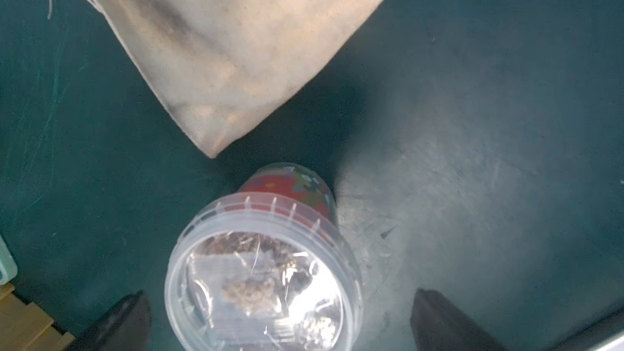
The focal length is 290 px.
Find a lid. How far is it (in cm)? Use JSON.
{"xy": [264, 302], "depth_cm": 10.2}
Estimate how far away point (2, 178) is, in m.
0.191
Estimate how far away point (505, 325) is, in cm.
15.8
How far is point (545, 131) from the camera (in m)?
0.130
